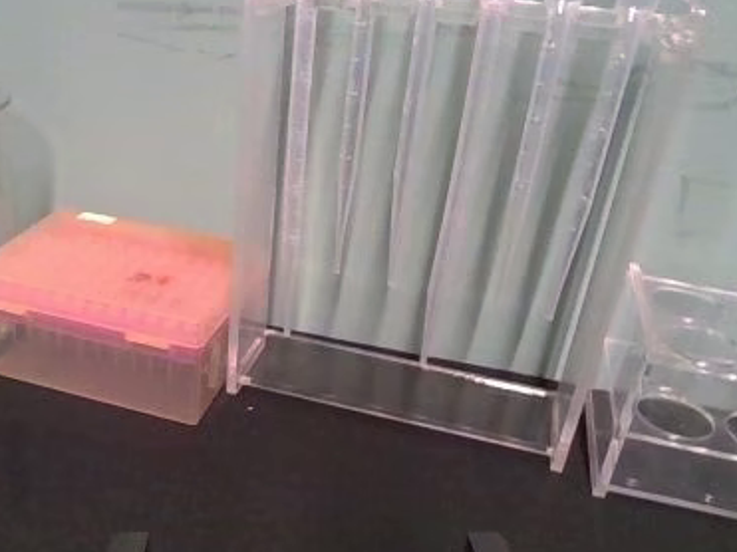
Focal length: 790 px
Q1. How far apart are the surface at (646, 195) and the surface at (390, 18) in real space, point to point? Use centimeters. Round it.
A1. ~13 cm

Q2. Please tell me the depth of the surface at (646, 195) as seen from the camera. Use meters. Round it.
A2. ~0.34 m

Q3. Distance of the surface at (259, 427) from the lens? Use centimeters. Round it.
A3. ~34 cm

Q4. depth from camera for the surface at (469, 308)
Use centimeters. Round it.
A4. ~39 cm

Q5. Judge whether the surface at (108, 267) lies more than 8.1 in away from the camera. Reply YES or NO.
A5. YES

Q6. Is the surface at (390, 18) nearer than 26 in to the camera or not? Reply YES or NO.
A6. YES

